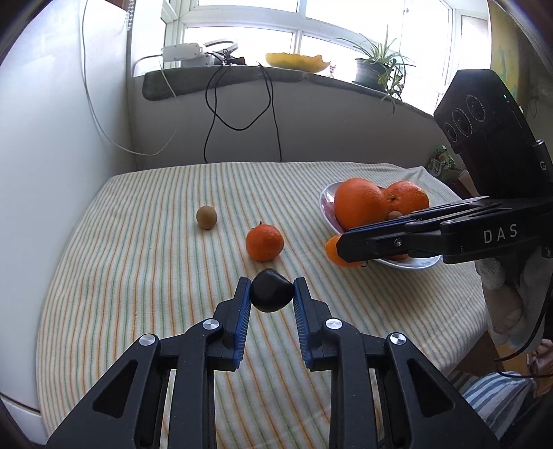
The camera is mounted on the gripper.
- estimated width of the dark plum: 0.9 inches
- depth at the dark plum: 4.2 inches
